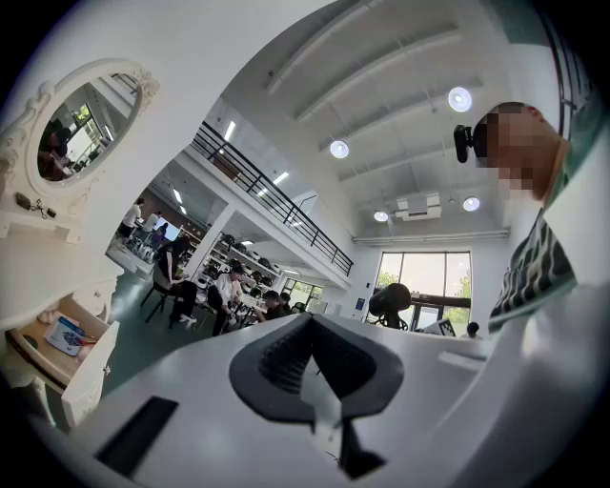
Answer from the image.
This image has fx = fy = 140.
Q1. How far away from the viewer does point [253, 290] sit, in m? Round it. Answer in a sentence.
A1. From the viewpoint of this photo, point [253, 290] is 3.63m away.

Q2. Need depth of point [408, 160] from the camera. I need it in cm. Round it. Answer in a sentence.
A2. The distance between the lens and point [408, 160] is 366cm.

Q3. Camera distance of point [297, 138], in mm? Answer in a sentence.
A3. The estimated depth of point [297, 138] from the camera is 4569mm.

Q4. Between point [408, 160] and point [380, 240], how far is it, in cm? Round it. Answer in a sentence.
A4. Point [380, 240] and point [408, 160] are 325cm apart.

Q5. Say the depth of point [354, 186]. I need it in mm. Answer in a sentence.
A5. Looking through the camera, point [354, 186] is about 5538mm away.

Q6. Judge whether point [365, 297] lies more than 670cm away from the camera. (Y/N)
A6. N

